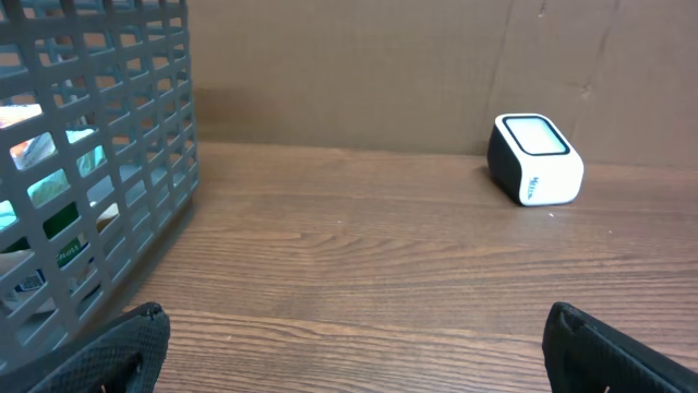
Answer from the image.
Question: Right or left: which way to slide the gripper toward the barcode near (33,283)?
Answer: left

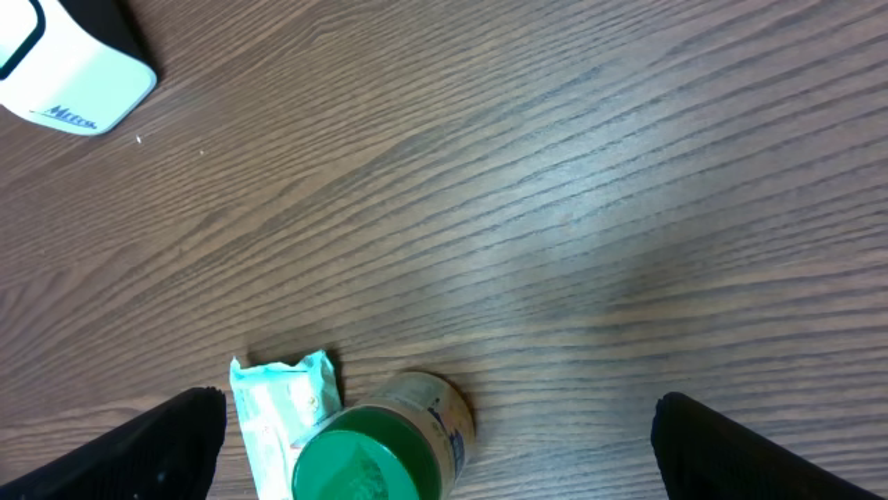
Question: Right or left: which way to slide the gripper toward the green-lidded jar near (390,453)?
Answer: left

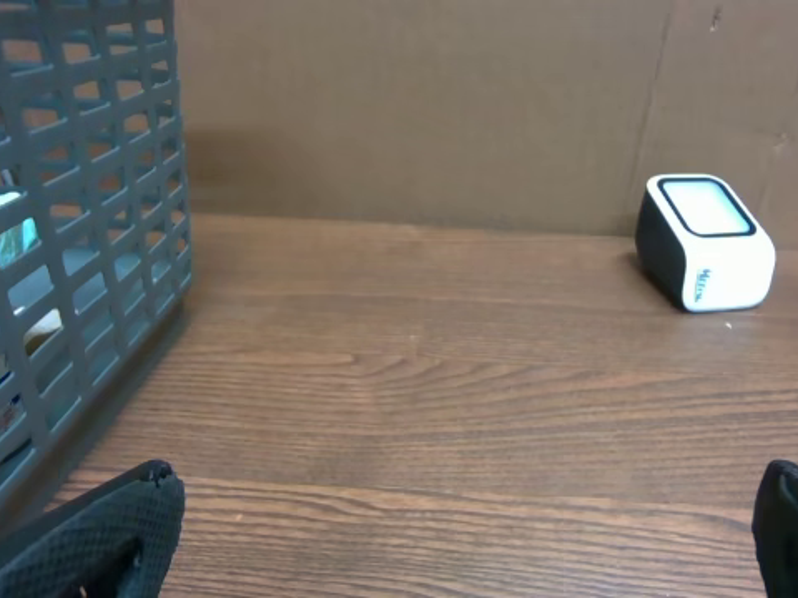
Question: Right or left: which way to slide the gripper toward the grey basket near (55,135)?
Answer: left

